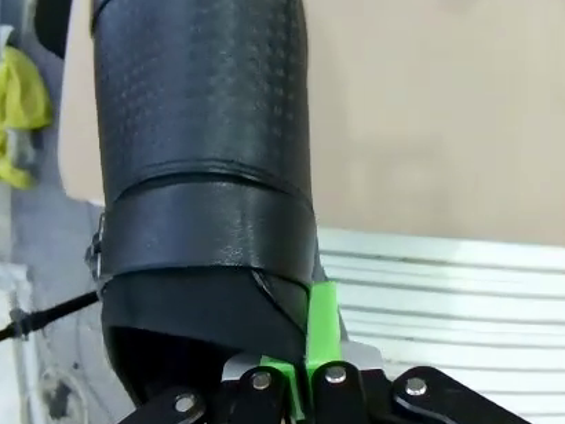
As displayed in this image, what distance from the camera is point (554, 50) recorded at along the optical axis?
1.170 ft

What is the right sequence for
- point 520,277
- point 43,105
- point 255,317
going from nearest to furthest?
point 255,317 → point 520,277 → point 43,105

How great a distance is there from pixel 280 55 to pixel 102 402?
1703 millimetres

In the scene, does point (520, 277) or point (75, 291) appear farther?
point (75, 291)

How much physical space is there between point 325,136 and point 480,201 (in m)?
0.14

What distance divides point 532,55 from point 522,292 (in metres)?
0.28

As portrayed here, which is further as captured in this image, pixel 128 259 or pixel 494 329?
pixel 494 329

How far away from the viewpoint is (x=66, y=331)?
1563mm

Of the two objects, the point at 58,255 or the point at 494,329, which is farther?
the point at 58,255

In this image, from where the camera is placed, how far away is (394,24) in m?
0.38

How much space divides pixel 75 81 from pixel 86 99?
2.4 centimetres

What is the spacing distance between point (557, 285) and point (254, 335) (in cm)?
49.9

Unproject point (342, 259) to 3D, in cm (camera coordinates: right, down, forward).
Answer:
(6.7, 5.4, 55.9)

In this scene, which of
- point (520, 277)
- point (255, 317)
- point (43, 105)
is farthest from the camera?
point (43, 105)

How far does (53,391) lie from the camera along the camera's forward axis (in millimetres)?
1603

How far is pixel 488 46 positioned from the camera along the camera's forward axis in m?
0.37

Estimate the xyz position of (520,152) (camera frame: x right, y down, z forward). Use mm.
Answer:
(192, -47, 373)

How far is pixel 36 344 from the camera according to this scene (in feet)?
5.16

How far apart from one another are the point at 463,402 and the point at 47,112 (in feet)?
5.20

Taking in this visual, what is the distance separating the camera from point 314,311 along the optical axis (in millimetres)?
135

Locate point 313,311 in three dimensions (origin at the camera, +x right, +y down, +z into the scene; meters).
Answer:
(0.008, 0.027, 0.135)

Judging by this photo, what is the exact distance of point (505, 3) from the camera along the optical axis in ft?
1.18

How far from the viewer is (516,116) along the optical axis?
37.1cm
